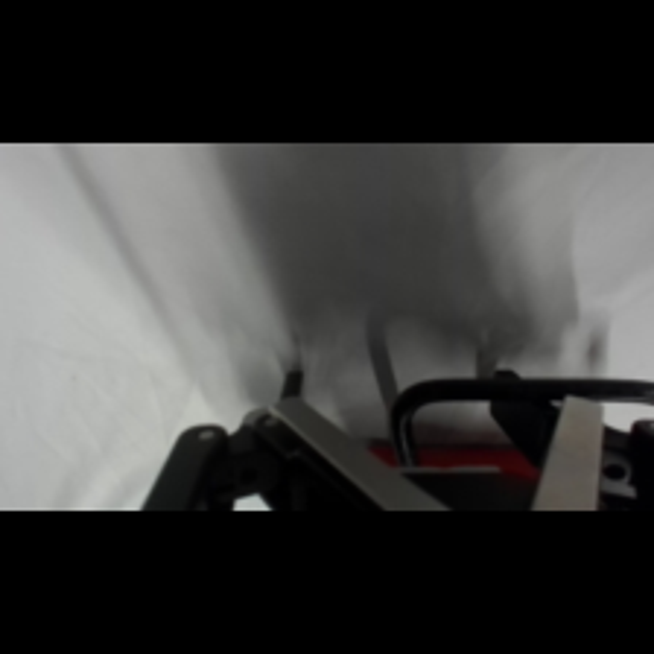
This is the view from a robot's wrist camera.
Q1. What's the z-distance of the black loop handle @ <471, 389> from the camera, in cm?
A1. I'd estimate 13.2 centimetres.

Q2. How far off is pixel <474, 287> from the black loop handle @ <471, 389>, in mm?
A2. Somewhere around 42 millimetres.

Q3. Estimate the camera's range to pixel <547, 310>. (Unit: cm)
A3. Looks like 14.8 centimetres.

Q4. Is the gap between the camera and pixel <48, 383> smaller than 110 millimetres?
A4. no

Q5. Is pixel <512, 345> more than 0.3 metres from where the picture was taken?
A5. no

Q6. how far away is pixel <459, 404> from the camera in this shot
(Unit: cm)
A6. 16.7 centimetres.

